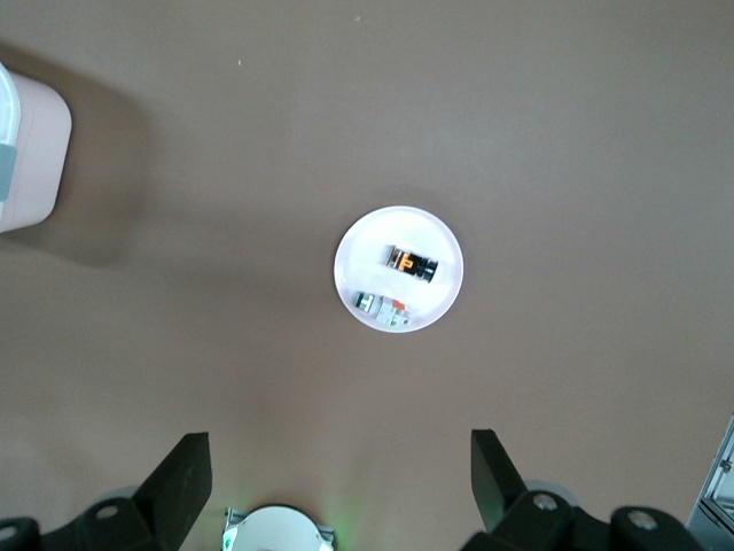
[request] Hey, how wide's the plate? Give it in inches. Leave out the unit.
[reply] 7.3
[request] please estimate depth for the plate
Give it in inches. Leave out the unit.
[reply] 25.1
